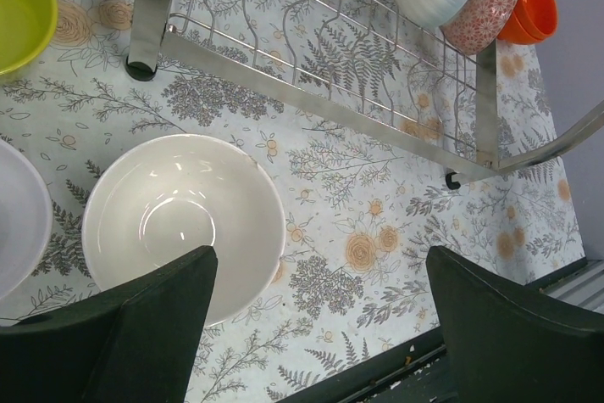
(1) How far forward must the end effector still travel before its fingertips come level with the white bowl at pixel (183, 195)? Answer in centimetres.
Solution: I'd say 9.8 cm.
(2) To center the gripper on the yellow-green bowl at pixel (11, 20), go left or right?
Solution: I'd say left.
(3) What lateral correction lines the TCP up with the white bowl at pixel (183, 195)? Answer in centimetres.
Solution: Roughly 10.7 cm to the left.
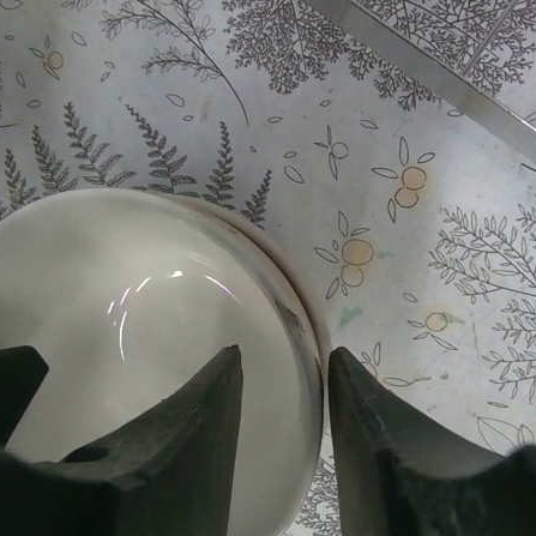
(4) How far forward must the end effector still travel before its fingertips come level with the white bowl at pixel (112, 278)? Answer in centimetres.
Solution: I'd say 3.9 cm.
(5) To center the gripper on the white bowl at pixel (112, 278), go left or right?
Solution: I'd say left.
